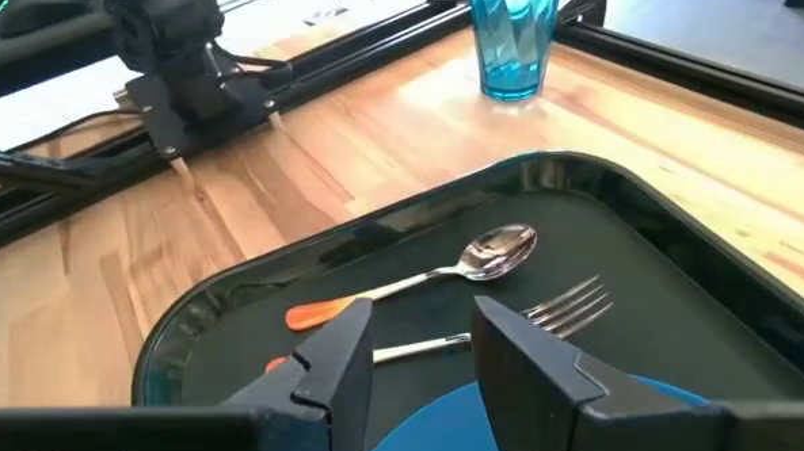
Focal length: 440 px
fingertip approach offset of the fork near [567, 309]	5.6 in
the spoon near [487, 252] ahead of fingertips along the tool axis	7.0 in
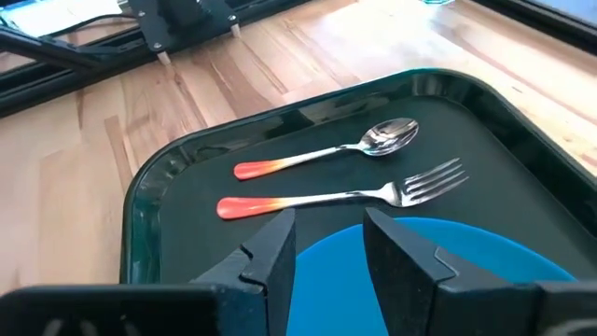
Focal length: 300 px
fingertip approach offset of the plate near [485, 257]	3.0 in
the spoon near [326, 153] ahead of fingertips along the tool axis	6.9 in
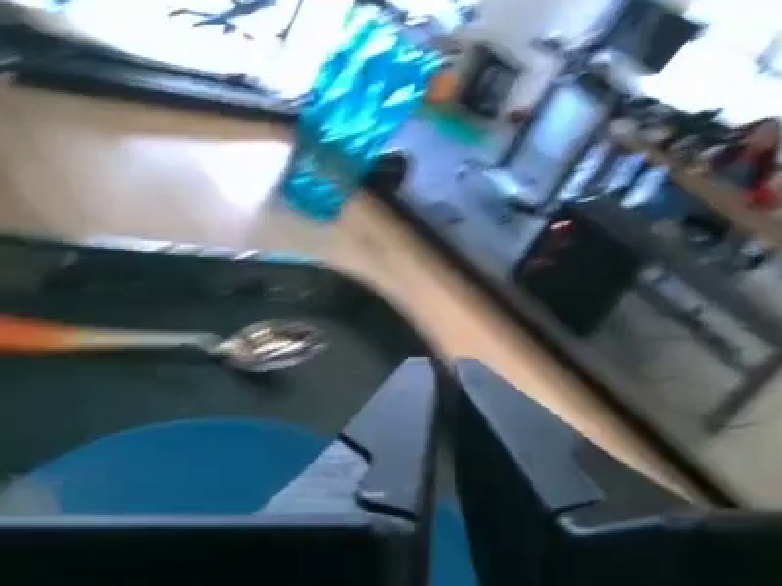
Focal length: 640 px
fingertip approach offset of the orange-handled spoon near [142, 336]	7.3 in
